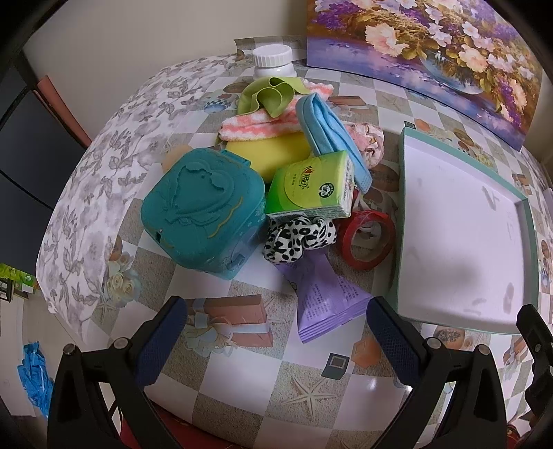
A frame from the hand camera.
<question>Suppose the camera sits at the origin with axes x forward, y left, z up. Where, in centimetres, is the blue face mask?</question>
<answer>[13.7, -3.9, 8.0]</answer>
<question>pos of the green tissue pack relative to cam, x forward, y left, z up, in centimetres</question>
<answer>[13.9, -2.4, 3.4]</answer>
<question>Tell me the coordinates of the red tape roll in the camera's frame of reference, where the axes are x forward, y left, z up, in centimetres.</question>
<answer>[20.2, -9.3, -0.1]</answer>
